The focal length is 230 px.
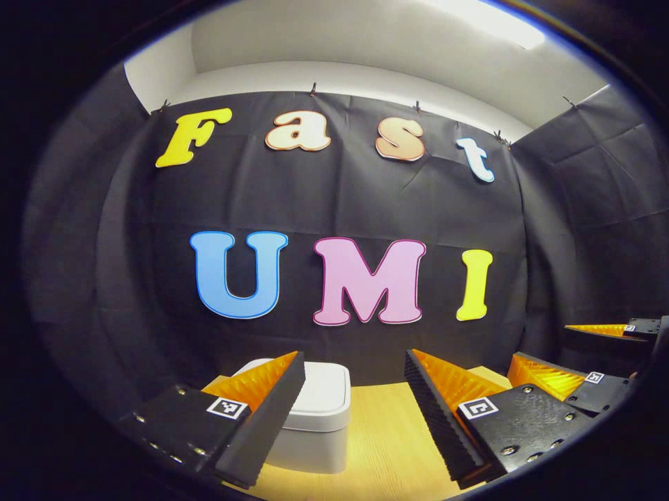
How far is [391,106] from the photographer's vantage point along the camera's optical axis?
0.764 meters

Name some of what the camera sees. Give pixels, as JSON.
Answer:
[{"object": "garbage bin", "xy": [319, 417]}]

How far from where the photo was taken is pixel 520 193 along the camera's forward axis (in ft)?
2.438

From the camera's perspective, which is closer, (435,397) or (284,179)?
(435,397)

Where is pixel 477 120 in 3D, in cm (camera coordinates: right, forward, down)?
(70.4, 78.0, -77.2)

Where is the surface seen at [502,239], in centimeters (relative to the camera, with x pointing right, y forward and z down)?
(67.4, 71.7, -5.6)

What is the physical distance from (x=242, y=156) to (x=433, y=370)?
83.2 centimetres

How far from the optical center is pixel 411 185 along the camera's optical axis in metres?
0.723

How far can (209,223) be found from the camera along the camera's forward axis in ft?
2.123

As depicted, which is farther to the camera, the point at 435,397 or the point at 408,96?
the point at 408,96

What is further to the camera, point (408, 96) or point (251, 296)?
point (408, 96)

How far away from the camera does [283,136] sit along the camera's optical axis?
71.2 centimetres

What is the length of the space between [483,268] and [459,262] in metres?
0.119

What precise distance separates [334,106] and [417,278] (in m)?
0.847

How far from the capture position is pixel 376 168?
0.725 metres

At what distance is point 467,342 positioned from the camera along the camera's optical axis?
2.224 feet

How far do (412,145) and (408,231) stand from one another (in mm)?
401

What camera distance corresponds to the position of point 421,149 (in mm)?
738
